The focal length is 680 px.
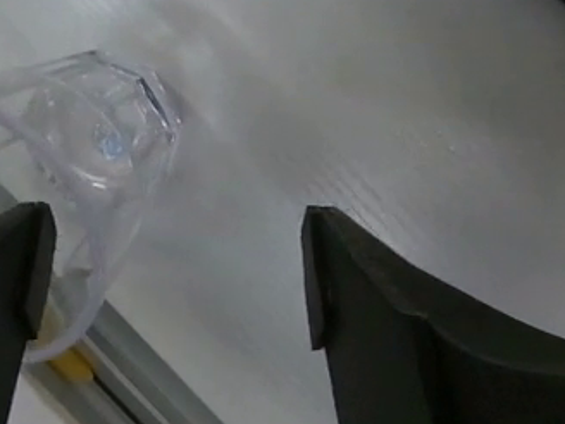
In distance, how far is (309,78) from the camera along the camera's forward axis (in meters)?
0.179

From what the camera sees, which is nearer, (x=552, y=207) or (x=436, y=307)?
(x=436, y=307)

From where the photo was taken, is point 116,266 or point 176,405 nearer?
point 116,266

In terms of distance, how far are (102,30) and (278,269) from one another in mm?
88

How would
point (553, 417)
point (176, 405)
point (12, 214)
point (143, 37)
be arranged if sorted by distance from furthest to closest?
point (176, 405)
point (143, 37)
point (12, 214)
point (553, 417)

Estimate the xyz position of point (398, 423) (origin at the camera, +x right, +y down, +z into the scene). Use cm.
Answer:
(1.4, 2.6, 9.1)

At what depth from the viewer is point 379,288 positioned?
100 millimetres

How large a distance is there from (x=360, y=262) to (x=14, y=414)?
0.641 ft

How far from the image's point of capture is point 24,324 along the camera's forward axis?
13.5cm

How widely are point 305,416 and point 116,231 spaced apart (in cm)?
8.6

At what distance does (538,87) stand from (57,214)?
145mm

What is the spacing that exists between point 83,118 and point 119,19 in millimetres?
33

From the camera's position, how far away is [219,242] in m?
0.208

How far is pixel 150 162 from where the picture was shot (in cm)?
20.0

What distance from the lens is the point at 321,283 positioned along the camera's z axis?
0.144m

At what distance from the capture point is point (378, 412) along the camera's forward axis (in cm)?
10.2

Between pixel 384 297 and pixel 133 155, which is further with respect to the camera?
pixel 133 155

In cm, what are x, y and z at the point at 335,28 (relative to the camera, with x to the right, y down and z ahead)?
(1.3, -4.7, 17.1)

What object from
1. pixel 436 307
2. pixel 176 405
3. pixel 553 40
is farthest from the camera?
pixel 176 405

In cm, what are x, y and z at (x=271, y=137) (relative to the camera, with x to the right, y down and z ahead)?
(-0.3, -2.1, 18.9)

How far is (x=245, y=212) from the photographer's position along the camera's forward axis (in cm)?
20.1

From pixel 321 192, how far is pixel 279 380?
0.228ft

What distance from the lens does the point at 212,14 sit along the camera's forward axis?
0.176 meters
